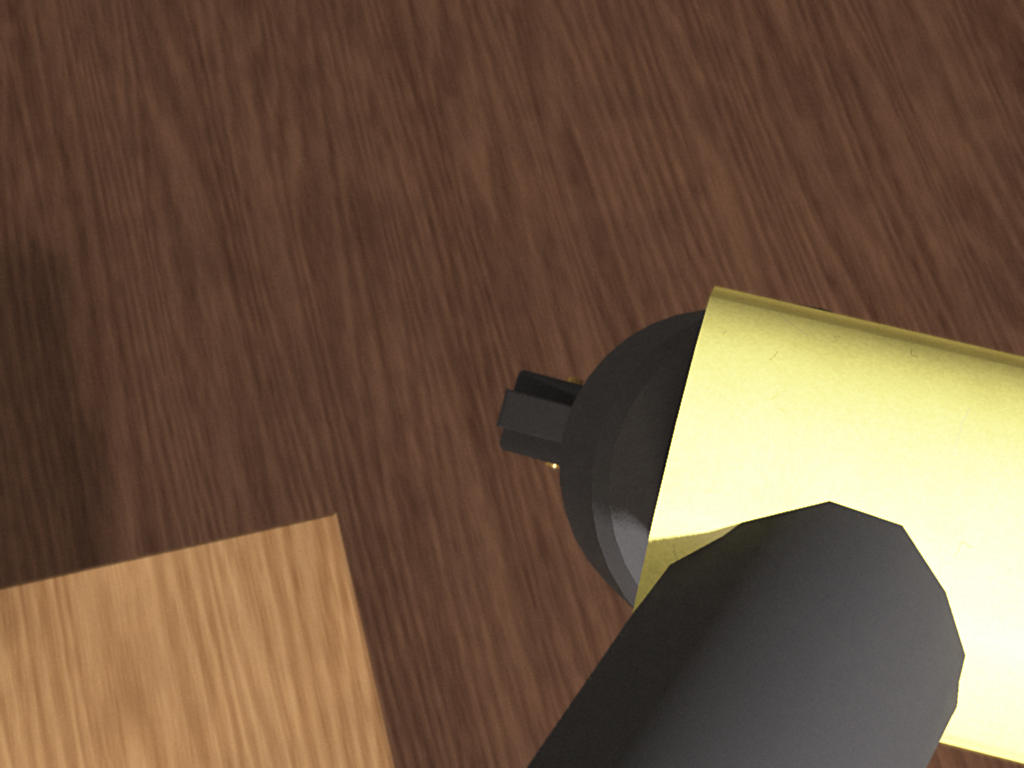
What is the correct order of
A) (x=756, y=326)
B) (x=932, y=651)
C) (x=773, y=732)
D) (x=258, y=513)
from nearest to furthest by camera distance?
(x=773, y=732) → (x=932, y=651) → (x=756, y=326) → (x=258, y=513)

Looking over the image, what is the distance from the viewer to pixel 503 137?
2.08 metres

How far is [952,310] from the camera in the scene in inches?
77.96

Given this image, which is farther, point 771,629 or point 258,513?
point 258,513

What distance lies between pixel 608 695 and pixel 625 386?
12.2 centimetres

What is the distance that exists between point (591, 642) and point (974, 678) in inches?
60.96

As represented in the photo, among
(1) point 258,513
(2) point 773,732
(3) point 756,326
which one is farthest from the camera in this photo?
(1) point 258,513

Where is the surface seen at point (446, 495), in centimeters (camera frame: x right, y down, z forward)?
(-6.3, 10.7, 187.7)

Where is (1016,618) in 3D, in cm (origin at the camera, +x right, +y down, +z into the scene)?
(6.9, 3.2, 26.7)

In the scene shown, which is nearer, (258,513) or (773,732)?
(773,732)

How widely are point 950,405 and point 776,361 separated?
0.082 feet

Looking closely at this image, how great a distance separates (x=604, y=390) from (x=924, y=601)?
13.4cm

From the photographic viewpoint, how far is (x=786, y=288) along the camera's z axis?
1.99 m

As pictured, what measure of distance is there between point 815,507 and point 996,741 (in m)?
0.05

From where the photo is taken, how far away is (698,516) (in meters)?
0.27

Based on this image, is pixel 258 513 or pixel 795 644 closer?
pixel 795 644

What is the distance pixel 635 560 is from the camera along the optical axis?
365 mm

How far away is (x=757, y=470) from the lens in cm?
27.1

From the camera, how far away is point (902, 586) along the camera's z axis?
0.864ft

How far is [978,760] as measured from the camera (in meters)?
1.76

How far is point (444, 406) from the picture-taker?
192.3cm

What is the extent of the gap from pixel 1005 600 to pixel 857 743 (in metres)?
0.03

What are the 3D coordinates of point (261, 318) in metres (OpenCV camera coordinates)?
(-0.253, -0.066, 1.969)
